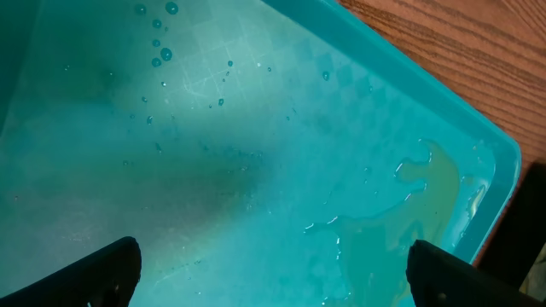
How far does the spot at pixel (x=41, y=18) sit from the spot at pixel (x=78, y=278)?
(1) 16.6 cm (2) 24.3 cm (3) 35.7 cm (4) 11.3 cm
(4)
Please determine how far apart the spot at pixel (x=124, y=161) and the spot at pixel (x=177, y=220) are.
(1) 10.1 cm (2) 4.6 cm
(2)
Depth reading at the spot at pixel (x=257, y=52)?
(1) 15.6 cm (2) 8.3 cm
(1)
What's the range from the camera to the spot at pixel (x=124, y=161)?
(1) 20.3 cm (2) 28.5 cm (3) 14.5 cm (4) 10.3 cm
(3)
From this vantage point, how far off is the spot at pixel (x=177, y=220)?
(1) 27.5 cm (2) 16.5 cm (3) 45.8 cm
(2)
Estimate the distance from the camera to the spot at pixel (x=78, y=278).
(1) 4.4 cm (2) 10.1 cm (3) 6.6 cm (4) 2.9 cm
(3)
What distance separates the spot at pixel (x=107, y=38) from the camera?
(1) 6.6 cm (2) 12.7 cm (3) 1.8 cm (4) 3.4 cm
(2)
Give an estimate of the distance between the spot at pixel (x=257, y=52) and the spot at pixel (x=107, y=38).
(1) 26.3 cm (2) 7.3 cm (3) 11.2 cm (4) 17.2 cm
(2)
